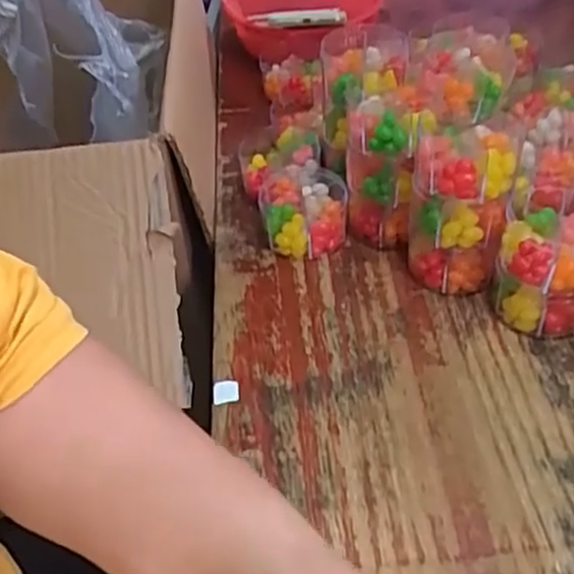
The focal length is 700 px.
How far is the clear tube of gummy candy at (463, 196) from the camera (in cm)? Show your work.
Edge pixels: (475, 124), (453, 295)
Real span: about 11.8 cm
Span in the image = sqrt((475 - 453)^2 + (295 - 124)^2) = 172 px
Distance = focal length * real span / span in the image = 700 * 11.8 / 172 = 48.0 cm
